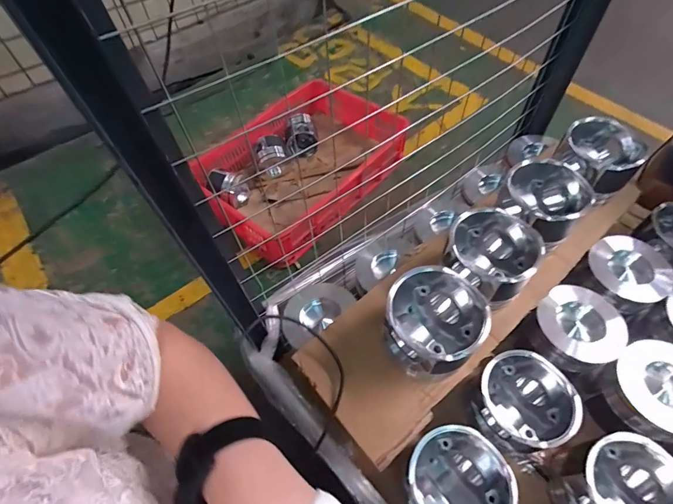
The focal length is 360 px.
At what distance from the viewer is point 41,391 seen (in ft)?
0.530

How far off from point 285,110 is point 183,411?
3.910ft

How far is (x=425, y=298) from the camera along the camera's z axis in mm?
461

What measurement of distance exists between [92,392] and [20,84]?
6.030 feet

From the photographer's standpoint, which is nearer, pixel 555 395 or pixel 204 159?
pixel 555 395

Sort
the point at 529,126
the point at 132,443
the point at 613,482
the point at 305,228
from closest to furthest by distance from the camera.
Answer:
the point at 132,443 → the point at 613,482 → the point at 529,126 → the point at 305,228

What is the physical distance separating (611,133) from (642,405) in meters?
0.402

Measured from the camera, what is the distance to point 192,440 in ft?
0.818

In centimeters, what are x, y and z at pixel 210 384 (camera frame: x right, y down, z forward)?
(-11.2, 11.7, 32.1)

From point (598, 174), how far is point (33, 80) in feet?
6.243

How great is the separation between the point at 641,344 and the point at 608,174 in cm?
25.1

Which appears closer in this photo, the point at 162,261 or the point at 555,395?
the point at 555,395

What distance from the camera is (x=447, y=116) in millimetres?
1294

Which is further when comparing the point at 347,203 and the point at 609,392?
the point at 347,203

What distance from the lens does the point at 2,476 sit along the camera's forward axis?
0.146 m

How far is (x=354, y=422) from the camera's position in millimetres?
438

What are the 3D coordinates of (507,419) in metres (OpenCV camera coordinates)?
(0.208, 0.204, 0.441)

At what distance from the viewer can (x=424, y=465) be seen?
457 mm

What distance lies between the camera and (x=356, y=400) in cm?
45.3

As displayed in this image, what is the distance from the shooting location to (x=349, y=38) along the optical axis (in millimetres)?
1604

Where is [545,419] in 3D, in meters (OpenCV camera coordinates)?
(0.270, 0.217, 0.470)

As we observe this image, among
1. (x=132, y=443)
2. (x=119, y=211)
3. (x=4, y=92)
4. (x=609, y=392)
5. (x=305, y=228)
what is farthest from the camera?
(x=4, y=92)

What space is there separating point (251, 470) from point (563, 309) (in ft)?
1.587
